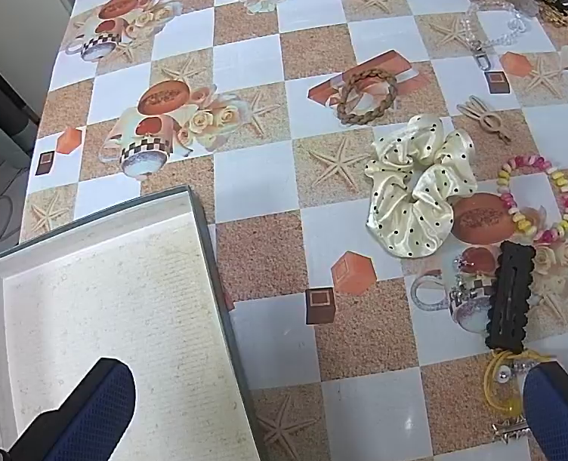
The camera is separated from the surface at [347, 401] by 12 in.
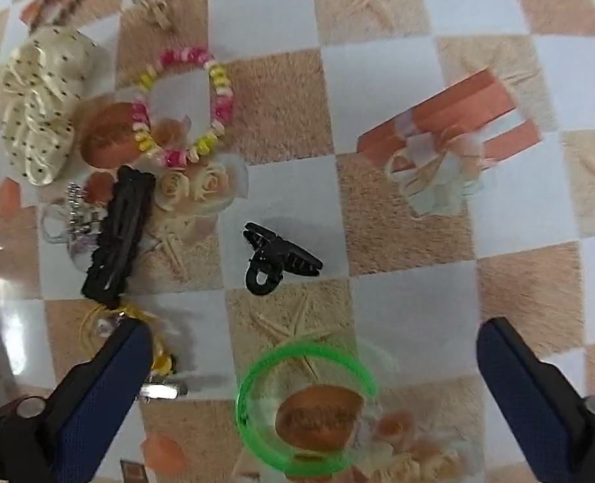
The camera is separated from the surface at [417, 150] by 8 in.
